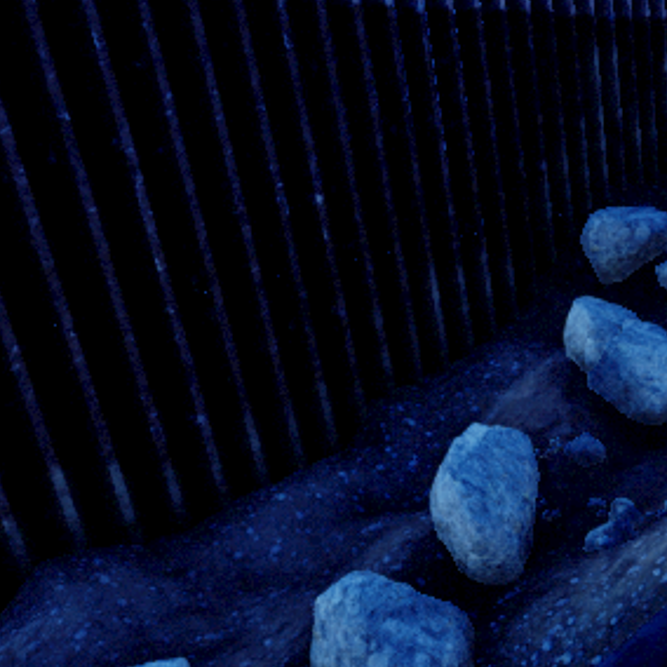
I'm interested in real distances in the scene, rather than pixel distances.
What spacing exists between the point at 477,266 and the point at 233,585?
5.54 metres

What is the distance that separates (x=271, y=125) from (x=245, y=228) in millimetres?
1168

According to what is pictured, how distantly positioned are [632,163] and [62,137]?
8995mm

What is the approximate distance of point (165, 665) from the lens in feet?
18.3

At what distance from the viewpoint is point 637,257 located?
10.6 metres

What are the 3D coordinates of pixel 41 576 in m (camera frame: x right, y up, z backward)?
(-2.61, -2.28, -7.20)

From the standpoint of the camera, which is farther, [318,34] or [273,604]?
[318,34]

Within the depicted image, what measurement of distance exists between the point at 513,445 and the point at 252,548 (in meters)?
2.89

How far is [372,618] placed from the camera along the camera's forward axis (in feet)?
17.8

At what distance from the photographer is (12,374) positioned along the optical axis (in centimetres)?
732

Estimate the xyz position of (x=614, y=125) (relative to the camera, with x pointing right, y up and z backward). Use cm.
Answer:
(460, 331, -1218)

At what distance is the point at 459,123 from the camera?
33.7 ft

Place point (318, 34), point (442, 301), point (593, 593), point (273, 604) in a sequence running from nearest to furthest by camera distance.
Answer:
point (593, 593) < point (273, 604) < point (318, 34) < point (442, 301)

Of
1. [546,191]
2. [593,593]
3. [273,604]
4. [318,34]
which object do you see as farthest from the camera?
[546,191]

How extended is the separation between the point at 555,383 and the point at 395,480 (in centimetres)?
217

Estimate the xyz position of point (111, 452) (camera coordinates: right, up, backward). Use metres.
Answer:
(-2.10, -1.23, -7.77)

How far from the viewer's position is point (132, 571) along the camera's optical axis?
735 centimetres

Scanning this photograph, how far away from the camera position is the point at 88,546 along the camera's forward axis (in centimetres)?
764

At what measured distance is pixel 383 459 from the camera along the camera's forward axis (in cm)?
879

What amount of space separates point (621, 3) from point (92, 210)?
9.09 m

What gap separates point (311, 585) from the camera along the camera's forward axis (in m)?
7.20

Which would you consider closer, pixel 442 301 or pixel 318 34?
pixel 318 34
